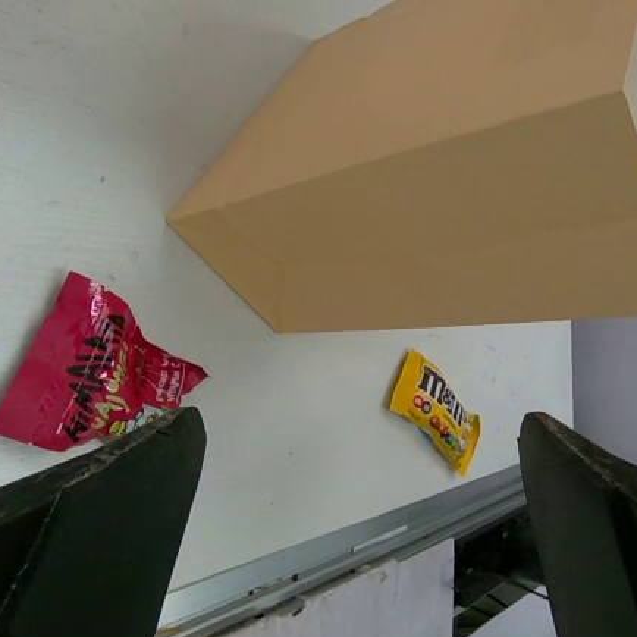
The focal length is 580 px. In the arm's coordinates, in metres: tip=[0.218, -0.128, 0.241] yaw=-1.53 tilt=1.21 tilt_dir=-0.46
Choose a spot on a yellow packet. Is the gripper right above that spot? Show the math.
Yellow packet: pixel (424, 399)
Where the gripper would land: (36, 413)
Gap right in the image ≈ 0.316 m
Gap up in the image ≈ 0.009 m
Image right, in the arm's axes = (cos(yaw), sin(yaw)) = (cos(-1.53), sin(-1.53)) = (0.041, -0.999)
Image up, in the arm's axes = (-sin(yaw), cos(yaw)) = (0.999, 0.041)
Move = gap right * image right + gap up * image up = 0.316 * (0.041, -0.999) + 0.009 * (0.999, 0.041) = (0.022, -0.315) m
Goal = tip + move = (0.218, -0.128) + (0.022, -0.315) = (0.240, -0.443) m
Length of the move = sqrt(0.022^2 + (-0.315)^2) = 0.316 m
Lined up (within 0.02 m)? 0.316 >= 0.02, so no
